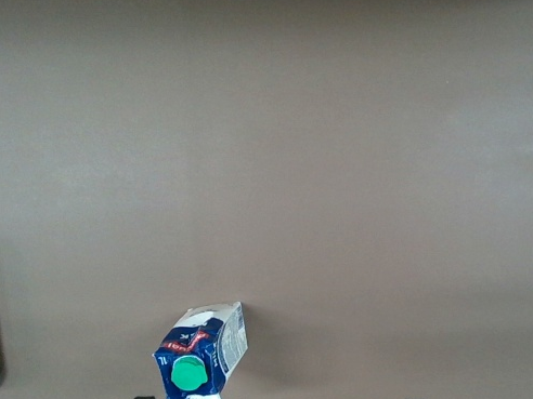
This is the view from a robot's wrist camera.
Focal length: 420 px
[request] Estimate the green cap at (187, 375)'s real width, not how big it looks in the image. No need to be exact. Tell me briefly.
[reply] Something like 35 mm.
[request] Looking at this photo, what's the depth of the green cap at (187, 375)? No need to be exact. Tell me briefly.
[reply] Approximately 401 mm.
